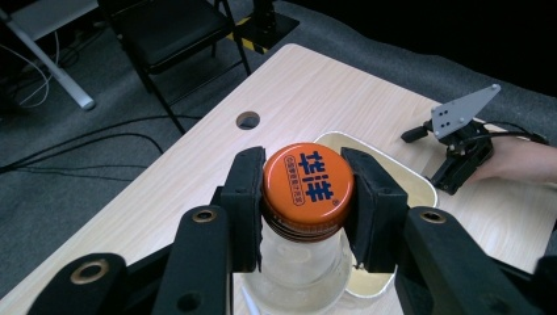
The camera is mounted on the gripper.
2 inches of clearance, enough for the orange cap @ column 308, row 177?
yes
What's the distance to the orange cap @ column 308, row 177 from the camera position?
88 millimetres
